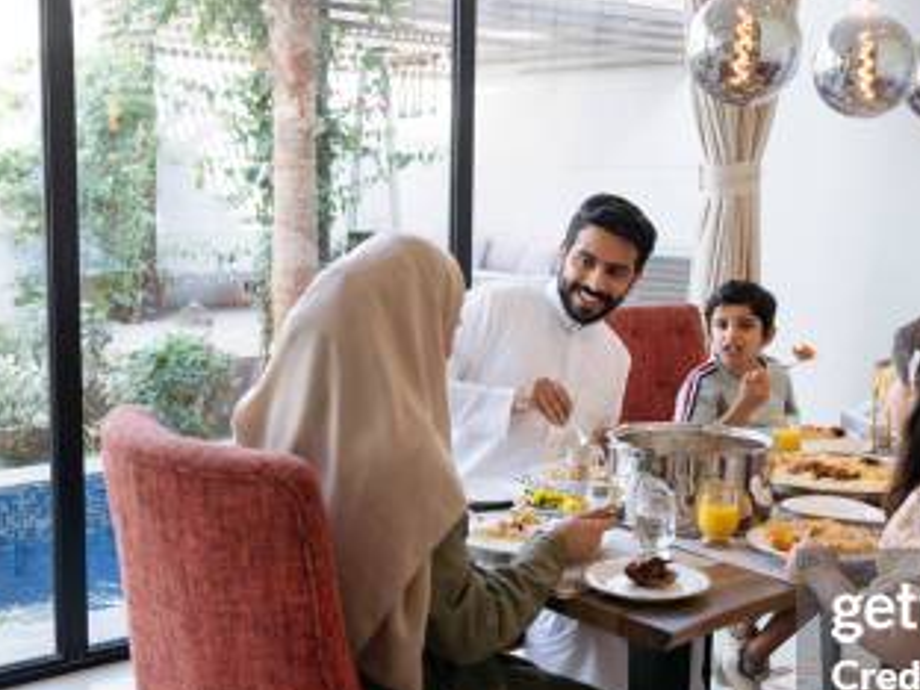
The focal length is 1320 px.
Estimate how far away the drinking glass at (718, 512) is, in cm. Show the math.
Edge pixels: (718, 479), (718, 545)
Actual size ≈ 10.5 cm
Size in the image = 545 − 479 = 66 px
Depth = focal length × actual size / size in the image = 1320 × 10.5 / 66 = 210.0 cm
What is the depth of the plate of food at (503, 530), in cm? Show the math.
Edge pixels: (468, 530), (549, 523)
Actual size ≈ 12.8 cm
Size in the image = √((549 − 468)² + (530 − 523)²) = 81 px
Depth = focal length × actual size / size in the image = 1320 × 12.8 / 81 = 208.6 cm
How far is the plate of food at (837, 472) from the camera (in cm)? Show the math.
Edge pixels: (770, 470), (890, 477)
Actual size ≈ 23.3 cm
Size in the image = √((890 − 770)² + (477 − 470)²) = 120 px
Depth = focal length × actual size / size in the image = 1320 × 23.3 / 120 = 256.3 cm
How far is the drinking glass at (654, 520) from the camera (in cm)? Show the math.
Edge pixels: (653, 474), (647, 556)
Actual size ≈ 11.9 cm
Size in the image = √((653 − 647)² + (556 − 474)²) = 82 px
Depth = focal length × actual size / size in the image = 1320 × 11.9 / 82 = 191.6 cm
